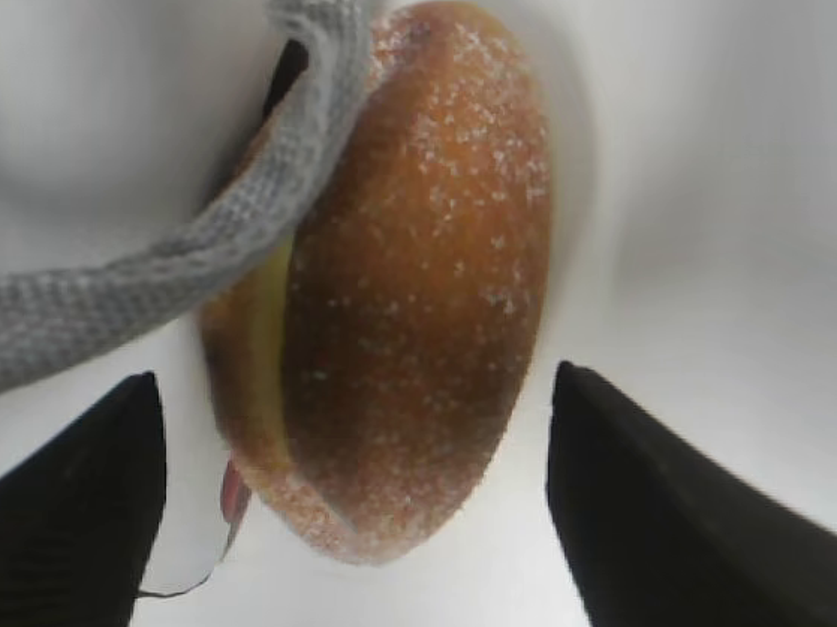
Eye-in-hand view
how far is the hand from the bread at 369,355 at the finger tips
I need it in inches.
Around 0.4 inches.

